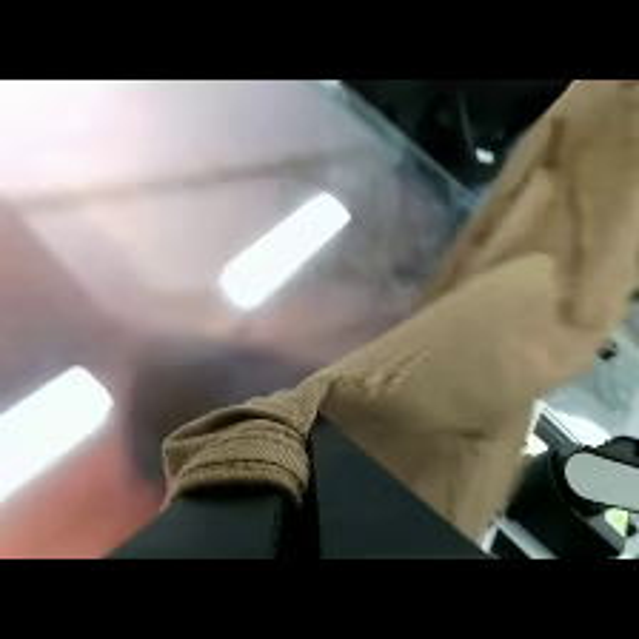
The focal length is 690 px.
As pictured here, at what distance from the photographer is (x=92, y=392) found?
0.659 meters

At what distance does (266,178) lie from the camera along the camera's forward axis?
0.987 meters

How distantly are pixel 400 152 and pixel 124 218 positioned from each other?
57.6cm

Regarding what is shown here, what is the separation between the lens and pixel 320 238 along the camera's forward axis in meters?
0.968

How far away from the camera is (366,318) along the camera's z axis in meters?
0.922

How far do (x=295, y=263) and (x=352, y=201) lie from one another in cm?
19.9

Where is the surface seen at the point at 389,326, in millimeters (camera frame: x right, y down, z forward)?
(125, -5, 935)

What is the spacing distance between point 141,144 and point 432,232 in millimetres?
475

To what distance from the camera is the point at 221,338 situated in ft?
2.551

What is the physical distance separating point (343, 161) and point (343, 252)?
21.0 cm

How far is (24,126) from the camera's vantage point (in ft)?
2.711

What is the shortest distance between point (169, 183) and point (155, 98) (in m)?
0.182

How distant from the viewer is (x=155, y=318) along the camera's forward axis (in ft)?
2.458

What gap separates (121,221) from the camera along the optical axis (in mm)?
811

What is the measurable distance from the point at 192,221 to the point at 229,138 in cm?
20.3

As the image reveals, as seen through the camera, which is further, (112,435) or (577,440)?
(577,440)

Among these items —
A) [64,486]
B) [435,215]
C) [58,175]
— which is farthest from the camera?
[435,215]

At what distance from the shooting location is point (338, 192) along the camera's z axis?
1.050 metres

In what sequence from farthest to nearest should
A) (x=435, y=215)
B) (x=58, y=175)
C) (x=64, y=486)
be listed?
(x=435, y=215) > (x=58, y=175) > (x=64, y=486)

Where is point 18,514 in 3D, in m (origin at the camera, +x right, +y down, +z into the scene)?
(-0.228, 0.151, 0.559)

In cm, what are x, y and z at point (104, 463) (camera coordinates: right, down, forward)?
(-17.5, 12.0, 61.9)

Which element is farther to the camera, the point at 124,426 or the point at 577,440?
the point at 577,440
